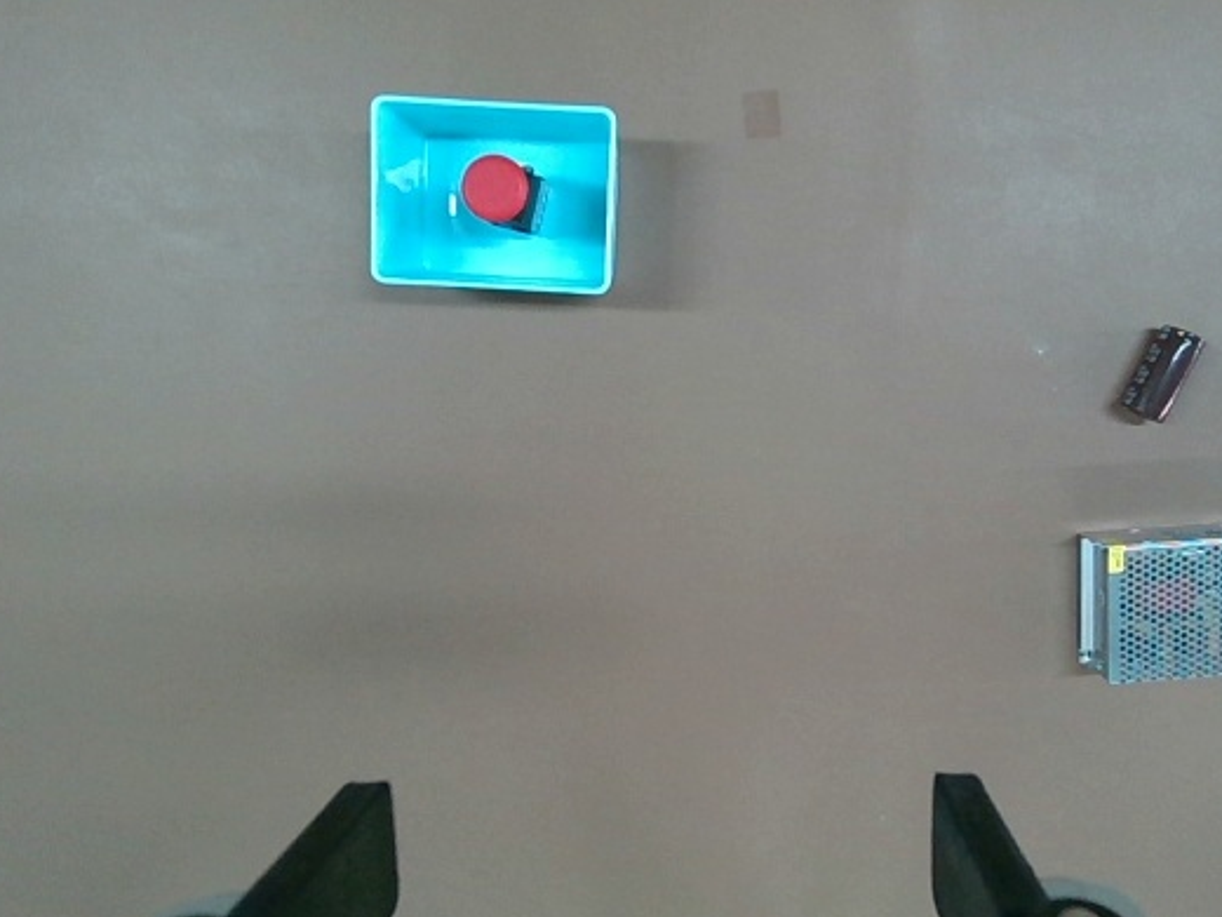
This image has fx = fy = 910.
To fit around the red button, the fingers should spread 0.039 metres.
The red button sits 0.523 metres from the camera.
